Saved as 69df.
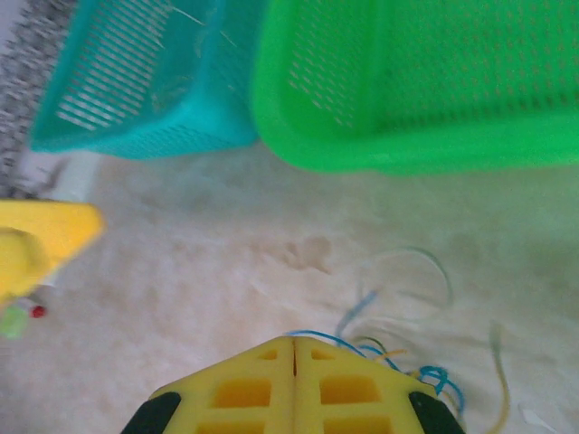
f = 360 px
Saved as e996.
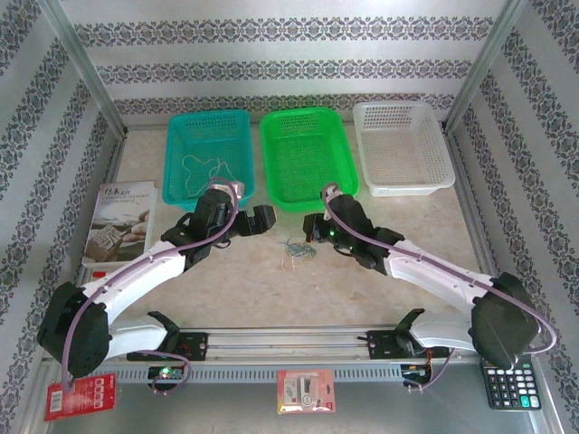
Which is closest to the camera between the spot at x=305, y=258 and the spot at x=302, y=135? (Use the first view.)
the spot at x=302, y=135
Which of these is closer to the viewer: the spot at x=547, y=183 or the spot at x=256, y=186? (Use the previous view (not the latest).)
the spot at x=547, y=183
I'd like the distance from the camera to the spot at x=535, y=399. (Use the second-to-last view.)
approx. 0.175 m
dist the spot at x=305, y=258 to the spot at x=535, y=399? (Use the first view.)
approx. 0.158 m
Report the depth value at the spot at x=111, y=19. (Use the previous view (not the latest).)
approx. 0.424 m
